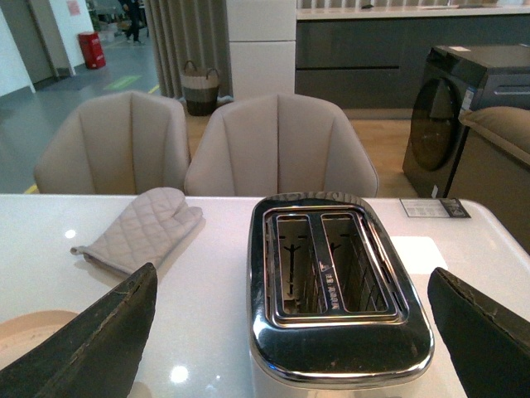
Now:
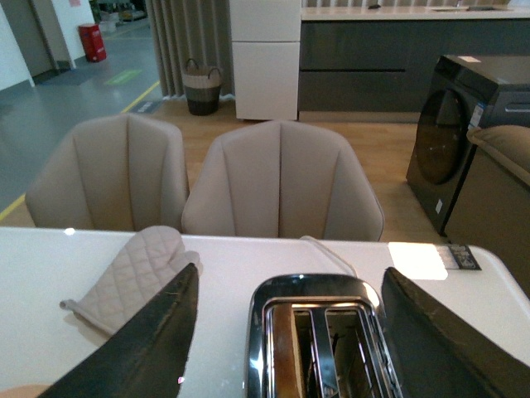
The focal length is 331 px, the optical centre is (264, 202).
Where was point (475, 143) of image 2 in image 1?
[467, 125]
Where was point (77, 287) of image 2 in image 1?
[86, 237]
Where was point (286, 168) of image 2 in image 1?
[283, 137]
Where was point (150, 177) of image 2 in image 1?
[153, 149]
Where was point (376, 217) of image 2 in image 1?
[370, 178]
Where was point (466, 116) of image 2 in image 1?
[458, 102]
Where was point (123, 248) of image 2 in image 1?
[130, 204]
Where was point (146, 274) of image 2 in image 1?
[151, 225]
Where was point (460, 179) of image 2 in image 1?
[454, 163]
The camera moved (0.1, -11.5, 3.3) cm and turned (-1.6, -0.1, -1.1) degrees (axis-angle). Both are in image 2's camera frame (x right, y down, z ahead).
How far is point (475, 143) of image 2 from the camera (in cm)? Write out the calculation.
In image 1: (467, 125)
Lens distortion: small
Without the rotation = (467, 125) rotated by (1.6, 0.1, 1.1) degrees = (471, 119)
Shift in y = 119 - 143 = -24 px
Pixels from centre = 119 - 202 = -83 px
Depth = (focal length * move down - pixels from centre * move ahead) / shift = (331 * (-11.5) - (-83) * 3.3) / (-24) = (-3806.5 - (-273.9)) / (-24) = -3532.6 / (-24) = 147.2 cm
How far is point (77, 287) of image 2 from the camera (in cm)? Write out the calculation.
In image 1: (86, 237)
Lens distortion: small
Without the rotation = (86, 237) rotated by (1.6, 0.1, 1.1) degrees = (87, 224)
Shift in y = 224 - 287 = -63 px
Pixels from centre = 224 - 202 = 22 px
Depth = (focal length * move down - pixels from centre * move ahead) / shift = (331 * (-11.5) - 22 * 3.3) / (-63) = (-3806.5 - 72.6) / (-63) = -3879.1 / (-63) = 61.6 cm
